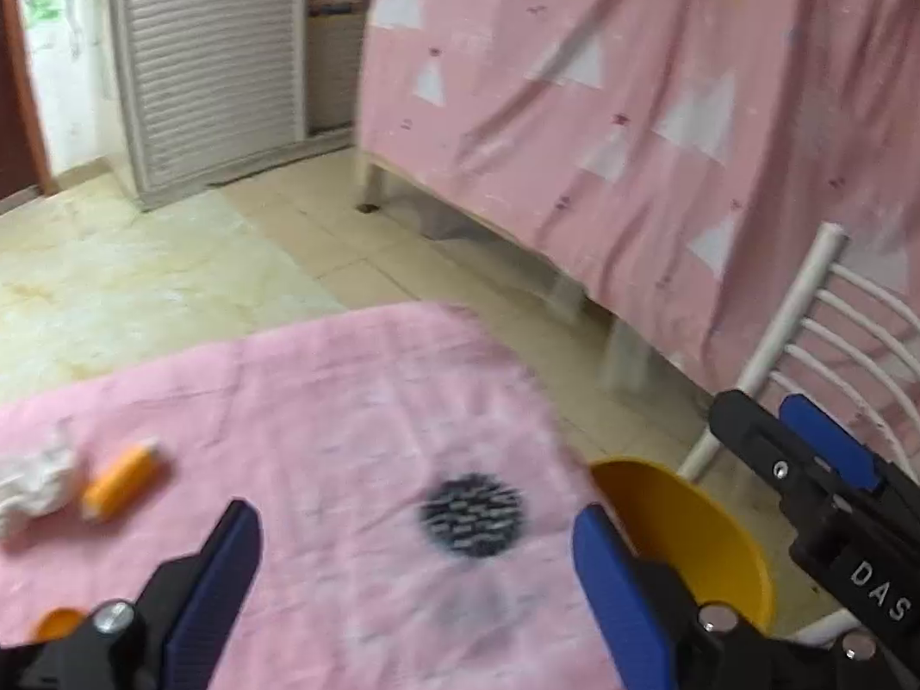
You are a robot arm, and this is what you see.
Against the yellow bin near (x=673, y=522), in depth from the camera, the small dark blue scrap is closer.
Left/right direction to push the small dark blue scrap to the yellow bin near (x=673, y=522): right.
